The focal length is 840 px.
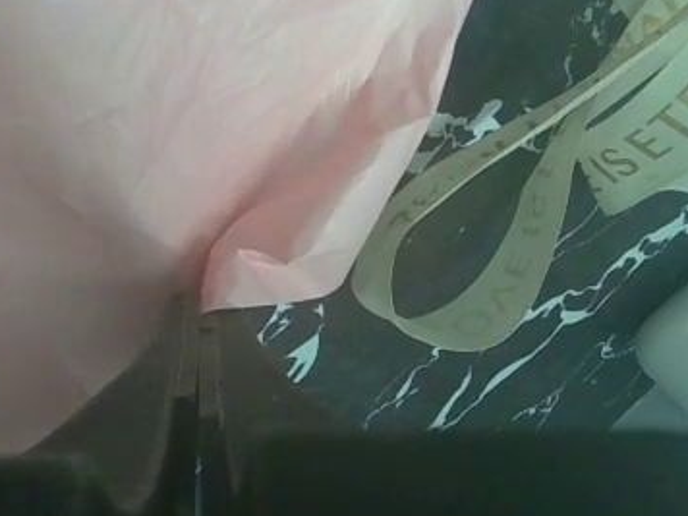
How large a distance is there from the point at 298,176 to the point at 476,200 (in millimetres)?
104

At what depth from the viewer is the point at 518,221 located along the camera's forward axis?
26.0cm

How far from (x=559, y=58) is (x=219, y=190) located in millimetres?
120

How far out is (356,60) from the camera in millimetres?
154

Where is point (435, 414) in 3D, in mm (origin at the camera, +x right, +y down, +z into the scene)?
(32, 56, 317)

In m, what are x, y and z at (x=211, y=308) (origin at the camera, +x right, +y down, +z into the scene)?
(-0.022, 0.008, 0.136)

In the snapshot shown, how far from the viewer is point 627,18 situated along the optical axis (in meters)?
0.23

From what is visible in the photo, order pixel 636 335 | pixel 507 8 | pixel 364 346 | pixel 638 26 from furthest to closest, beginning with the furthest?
pixel 636 335
pixel 364 346
pixel 638 26
pixel 507 8

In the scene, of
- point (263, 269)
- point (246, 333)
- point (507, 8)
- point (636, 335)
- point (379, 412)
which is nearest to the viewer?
point (246, 333)

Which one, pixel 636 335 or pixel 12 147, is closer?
pixel 12 147

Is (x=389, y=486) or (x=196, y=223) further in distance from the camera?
(x=196, y=223)

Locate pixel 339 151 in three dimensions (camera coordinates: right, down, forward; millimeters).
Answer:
(-1, -20, 155)

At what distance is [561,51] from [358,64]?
0.09 metres

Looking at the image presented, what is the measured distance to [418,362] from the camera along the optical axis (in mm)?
288

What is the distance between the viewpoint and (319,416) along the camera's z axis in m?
0.09

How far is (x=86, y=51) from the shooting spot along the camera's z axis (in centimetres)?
13.5

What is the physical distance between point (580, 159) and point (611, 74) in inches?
1.35

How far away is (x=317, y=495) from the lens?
3.3 centimetres

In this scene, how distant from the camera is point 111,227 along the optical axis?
0.15 m

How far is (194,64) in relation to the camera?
0.474ft

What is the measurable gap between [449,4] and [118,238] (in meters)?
0.07

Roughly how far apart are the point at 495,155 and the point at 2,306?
132mm
